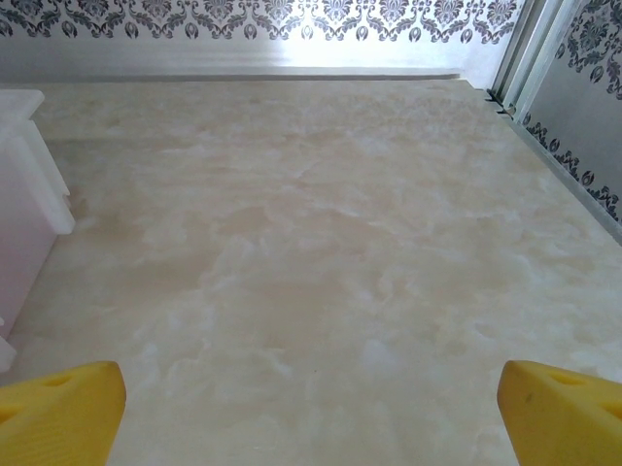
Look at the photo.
**Question:** Which is farther out, the spot at pixel 431,274 or the spot at pixel 243,448?
**Answer:** spot at pixel 431,274

**Question:** Which is farther out, the spot at pixel 62,50 or the spot at pixel 609,323?
**Answer:** spot at pixel 62,50

**Question:** Which is farther out, the spot at pixel 181,293 or the spot at pixel 479,222?
**Answer:** spot at pixel 479,222

**Question:** depth of the spot at pixel 331,429
(Unit: centimeters)
**Answer:** 17

